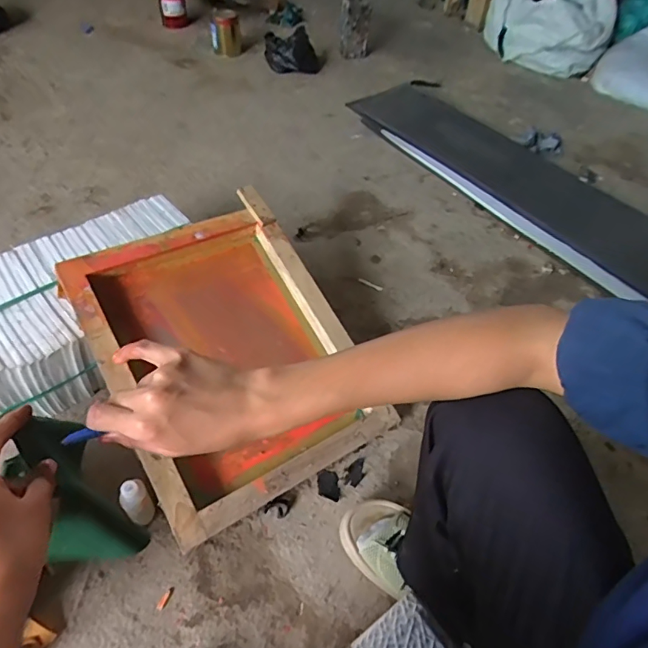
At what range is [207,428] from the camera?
1.041 feet

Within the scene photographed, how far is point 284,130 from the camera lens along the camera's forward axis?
143.2 cm

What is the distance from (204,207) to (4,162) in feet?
1.76

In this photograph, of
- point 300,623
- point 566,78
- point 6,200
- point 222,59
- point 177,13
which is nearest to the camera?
point 300,623

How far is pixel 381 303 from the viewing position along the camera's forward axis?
0.98 metres

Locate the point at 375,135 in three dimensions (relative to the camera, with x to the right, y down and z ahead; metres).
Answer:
(0.156, -0.576, 1.432)

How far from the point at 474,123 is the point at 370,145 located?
374mm

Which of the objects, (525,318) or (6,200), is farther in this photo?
(6,200)

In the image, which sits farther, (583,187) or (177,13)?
(177,13)

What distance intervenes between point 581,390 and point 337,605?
485mm

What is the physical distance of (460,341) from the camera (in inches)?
12.79

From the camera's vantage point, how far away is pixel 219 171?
4.105ft

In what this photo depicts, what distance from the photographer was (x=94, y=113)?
55.09 inches

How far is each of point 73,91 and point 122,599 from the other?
149.2 centimetres

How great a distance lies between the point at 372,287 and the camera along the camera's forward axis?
1.00 meters

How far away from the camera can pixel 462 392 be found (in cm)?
33.8

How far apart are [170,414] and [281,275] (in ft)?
1.83

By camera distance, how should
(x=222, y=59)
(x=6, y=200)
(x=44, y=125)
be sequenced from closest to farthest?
1. (x=6, y=200)
2. (x=44, y=125)
3. (x=222, y=59)

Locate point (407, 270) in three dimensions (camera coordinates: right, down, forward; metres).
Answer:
(0.185, -0.118, 1.041)

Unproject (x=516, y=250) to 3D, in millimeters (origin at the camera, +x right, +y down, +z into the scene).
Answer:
(467, -178, 1142)

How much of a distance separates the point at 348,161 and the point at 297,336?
72.9 cm

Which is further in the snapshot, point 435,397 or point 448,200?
point 448,200

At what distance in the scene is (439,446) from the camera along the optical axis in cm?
35.7
